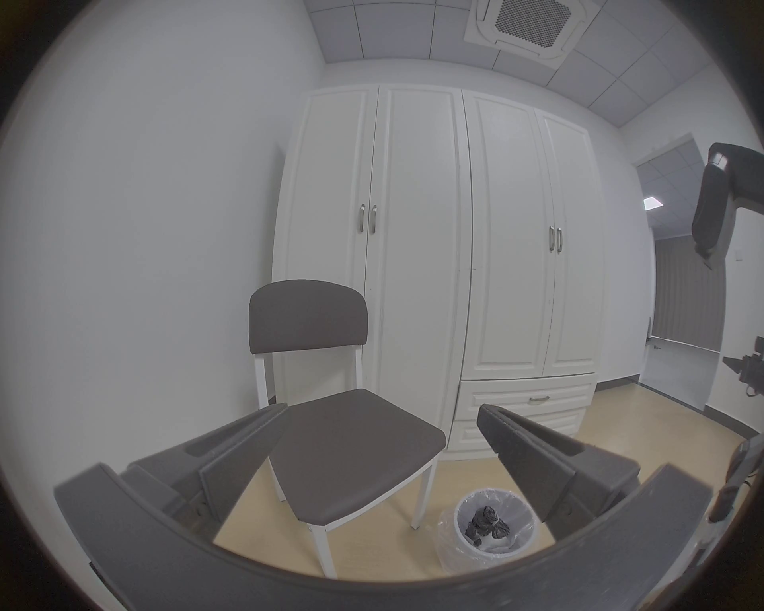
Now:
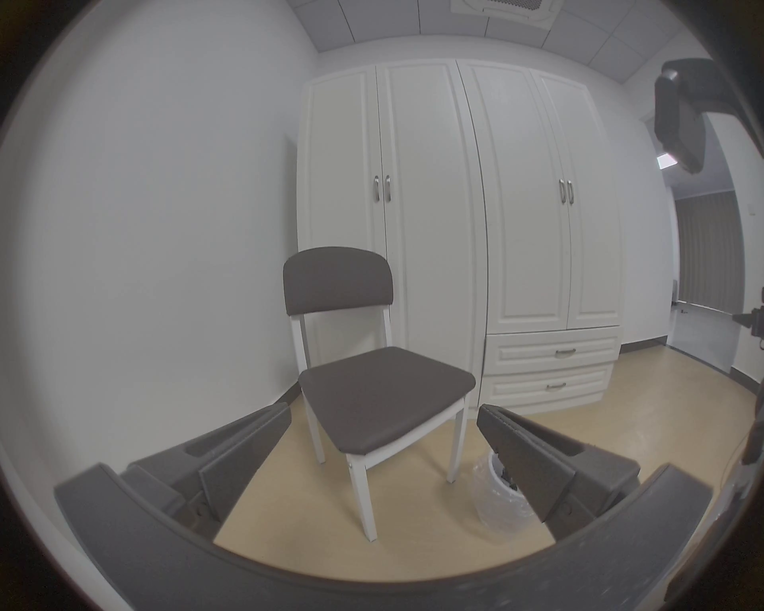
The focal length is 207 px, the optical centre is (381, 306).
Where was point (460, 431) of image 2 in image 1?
[427, 481]
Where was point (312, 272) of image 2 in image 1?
[280, 308]
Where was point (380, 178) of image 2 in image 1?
[366, 207]
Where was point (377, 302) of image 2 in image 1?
[350, 342]
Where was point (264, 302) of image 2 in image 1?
[232, 323]
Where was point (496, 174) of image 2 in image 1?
[487, 217]
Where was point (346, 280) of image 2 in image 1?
[318, 318]
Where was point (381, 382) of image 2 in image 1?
[346, 437]
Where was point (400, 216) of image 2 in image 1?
[382, 252]
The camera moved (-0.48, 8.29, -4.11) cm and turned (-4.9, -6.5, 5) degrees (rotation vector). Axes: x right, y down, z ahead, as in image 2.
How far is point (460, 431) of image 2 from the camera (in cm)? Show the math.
In image 1: (427, 481)
Lens distortion: too large to triangulate
Depth ≈ 52.0 cm
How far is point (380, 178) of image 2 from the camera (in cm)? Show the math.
In image 1: (366, 207)
Lens distortion: too large to triangulate
Depth ≈ 75.6 cm
